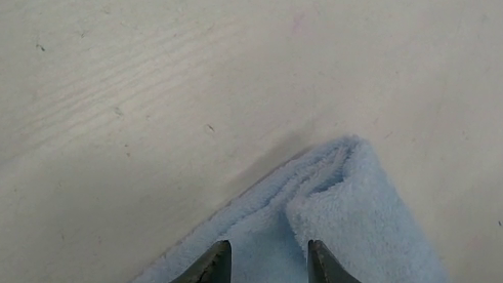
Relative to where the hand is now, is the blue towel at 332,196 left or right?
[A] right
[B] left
A
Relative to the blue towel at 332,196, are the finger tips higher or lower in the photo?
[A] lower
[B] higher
A
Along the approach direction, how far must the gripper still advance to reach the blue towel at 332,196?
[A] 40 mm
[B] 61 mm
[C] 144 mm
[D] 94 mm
A
